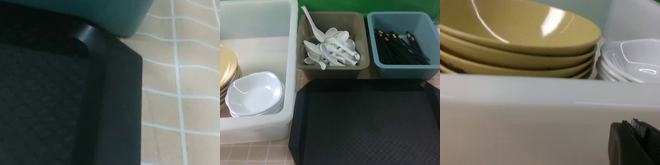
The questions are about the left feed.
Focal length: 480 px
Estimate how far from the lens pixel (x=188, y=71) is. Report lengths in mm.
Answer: That's 411 millimetres.
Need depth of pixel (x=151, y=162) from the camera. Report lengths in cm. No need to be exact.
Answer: It's 32 centimetres away.
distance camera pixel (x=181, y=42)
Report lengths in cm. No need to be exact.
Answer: 44 centimetres from the camera.
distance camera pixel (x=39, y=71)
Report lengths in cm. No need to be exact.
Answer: Pixel (x=39, y=71) sits about 37 centimetres away.
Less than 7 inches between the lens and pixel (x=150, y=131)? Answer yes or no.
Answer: no
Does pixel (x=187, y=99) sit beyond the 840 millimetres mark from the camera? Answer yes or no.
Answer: no
